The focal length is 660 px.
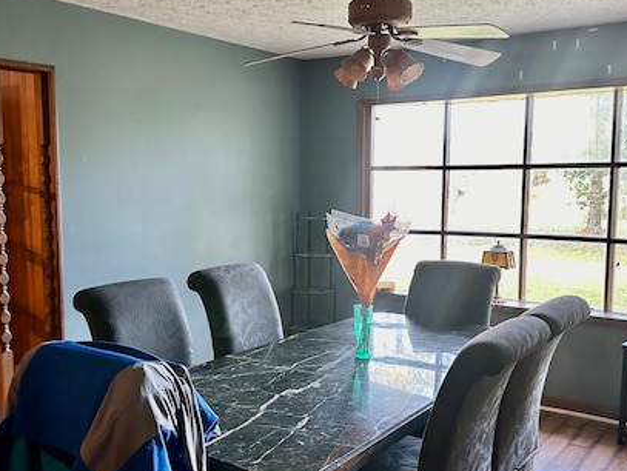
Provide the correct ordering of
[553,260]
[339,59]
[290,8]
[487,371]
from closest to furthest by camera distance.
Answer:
1. [487,371]
2. [290,8]
3. [553,260]
4. [339,59]

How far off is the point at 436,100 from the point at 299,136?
1.20 metres

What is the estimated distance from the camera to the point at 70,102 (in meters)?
3.63

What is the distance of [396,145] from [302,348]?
2.48 metres

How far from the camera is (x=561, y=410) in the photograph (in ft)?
13.8

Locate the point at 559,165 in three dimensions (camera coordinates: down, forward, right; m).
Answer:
(-0.45, 4.22, 1.59)

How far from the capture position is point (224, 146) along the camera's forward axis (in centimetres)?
463

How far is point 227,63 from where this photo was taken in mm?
4591

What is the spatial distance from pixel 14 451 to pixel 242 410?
692 mm

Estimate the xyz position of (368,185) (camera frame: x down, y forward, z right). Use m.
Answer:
(-0.39, 5.06, 0.43)

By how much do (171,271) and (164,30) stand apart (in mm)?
1524

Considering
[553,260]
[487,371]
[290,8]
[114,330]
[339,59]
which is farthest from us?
[339,59]

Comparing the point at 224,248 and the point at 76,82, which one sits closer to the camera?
the point at 76,82

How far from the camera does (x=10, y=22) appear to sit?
3.33m

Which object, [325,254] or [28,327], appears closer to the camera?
[28,327]

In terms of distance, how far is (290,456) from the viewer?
1.78 meters

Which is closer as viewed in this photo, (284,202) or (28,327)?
(28,327)

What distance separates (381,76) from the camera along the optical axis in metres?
2.78

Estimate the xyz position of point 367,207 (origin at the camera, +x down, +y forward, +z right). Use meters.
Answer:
(-0.22, 5.08, 0.42)

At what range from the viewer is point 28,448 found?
173 centimetres

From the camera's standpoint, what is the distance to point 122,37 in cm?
387

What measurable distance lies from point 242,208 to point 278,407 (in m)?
2.79

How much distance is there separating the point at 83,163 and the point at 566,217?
2988 millimetres
